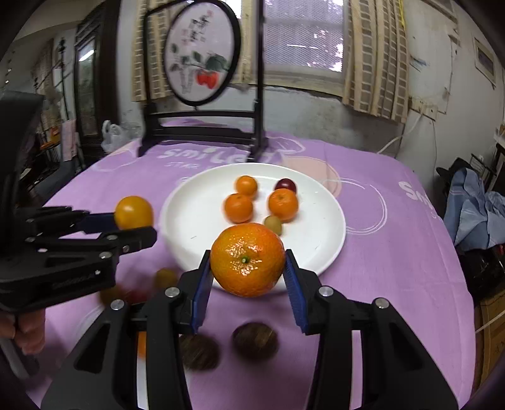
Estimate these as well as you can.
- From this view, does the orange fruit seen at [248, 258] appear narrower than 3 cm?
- no
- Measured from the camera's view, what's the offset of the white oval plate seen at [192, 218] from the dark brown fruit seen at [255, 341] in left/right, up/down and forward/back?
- left: 9.1 cm, up: 10.0 cm, forward: 14.1 cm
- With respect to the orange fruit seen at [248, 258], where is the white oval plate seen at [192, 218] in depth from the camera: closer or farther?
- farther
